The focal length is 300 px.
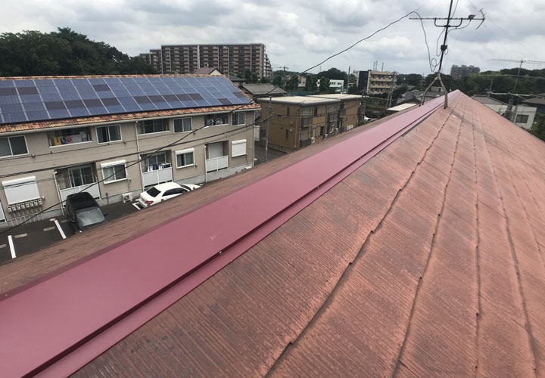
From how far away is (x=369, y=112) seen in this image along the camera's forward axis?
4766 cm

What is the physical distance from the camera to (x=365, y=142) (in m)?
3.61

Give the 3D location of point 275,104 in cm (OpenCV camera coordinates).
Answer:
(23, -742, 2622)

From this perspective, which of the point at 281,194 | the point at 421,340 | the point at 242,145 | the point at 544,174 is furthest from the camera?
the point at 242,145

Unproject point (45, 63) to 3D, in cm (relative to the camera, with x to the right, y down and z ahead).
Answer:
(-3032, -1670, 3975)

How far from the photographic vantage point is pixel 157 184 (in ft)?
51.9

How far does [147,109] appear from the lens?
1526 centimetres

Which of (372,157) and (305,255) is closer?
(305,255)

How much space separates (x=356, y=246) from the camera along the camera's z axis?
5.68 feet

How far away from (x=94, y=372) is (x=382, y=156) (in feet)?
10.3

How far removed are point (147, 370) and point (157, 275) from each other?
1.11 ft

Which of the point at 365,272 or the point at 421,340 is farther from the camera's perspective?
the point at 365,272

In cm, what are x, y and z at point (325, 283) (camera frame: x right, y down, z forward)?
(24, 44, 139)

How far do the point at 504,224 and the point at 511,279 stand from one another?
110cm

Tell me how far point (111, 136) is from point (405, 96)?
1544 inches

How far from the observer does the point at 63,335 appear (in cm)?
87

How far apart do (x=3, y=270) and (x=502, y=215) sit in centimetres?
427

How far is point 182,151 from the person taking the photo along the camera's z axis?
16.8m

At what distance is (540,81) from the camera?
6247 cm

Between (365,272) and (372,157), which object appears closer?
(365,272)

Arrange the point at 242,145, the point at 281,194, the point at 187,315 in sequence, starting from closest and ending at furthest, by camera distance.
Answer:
the point at 187,315 → the point at 281,194 → the point at 242,145

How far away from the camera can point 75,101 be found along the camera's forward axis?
45.7 feet

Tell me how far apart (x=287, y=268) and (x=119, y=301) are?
2.30 ft
